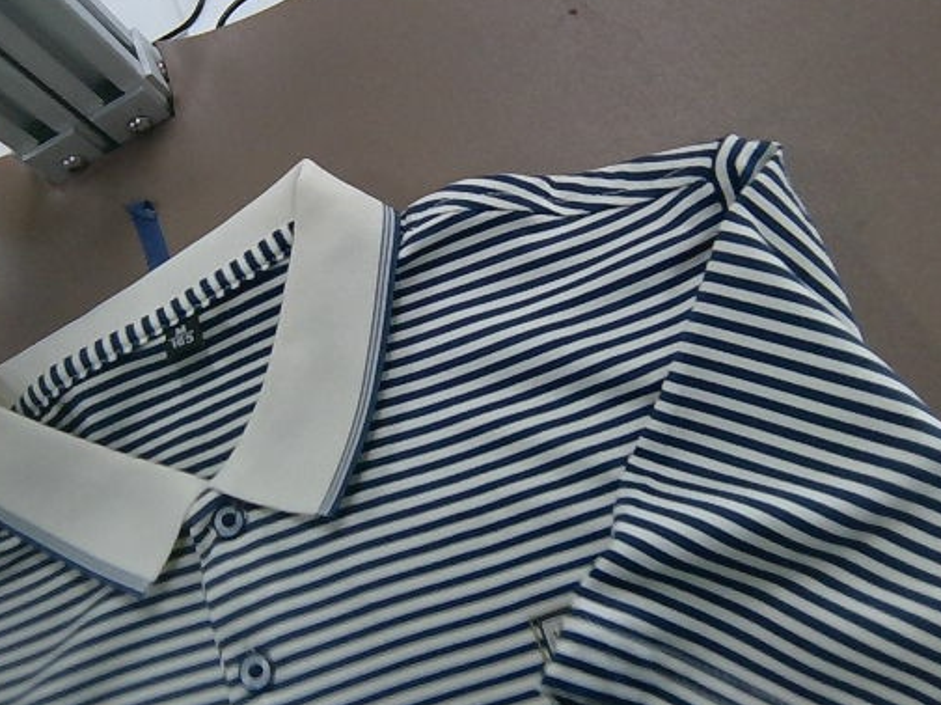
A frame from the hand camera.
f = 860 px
- approx. length of the collar (inches): 6
- the shirt depth estimate (inches): 11
